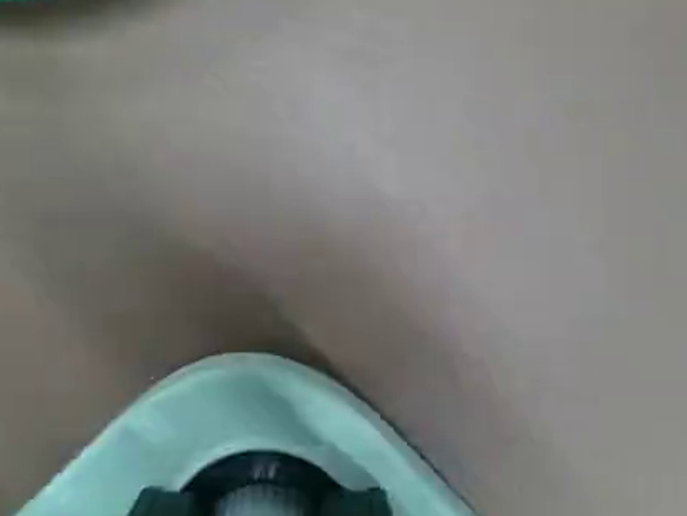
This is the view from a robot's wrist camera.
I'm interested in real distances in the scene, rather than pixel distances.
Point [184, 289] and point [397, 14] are 0.110 metres apart.
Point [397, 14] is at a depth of 0.209 metres.
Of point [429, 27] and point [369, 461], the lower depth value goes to point [369, 461].
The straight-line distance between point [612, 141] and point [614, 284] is 0.046 metres.
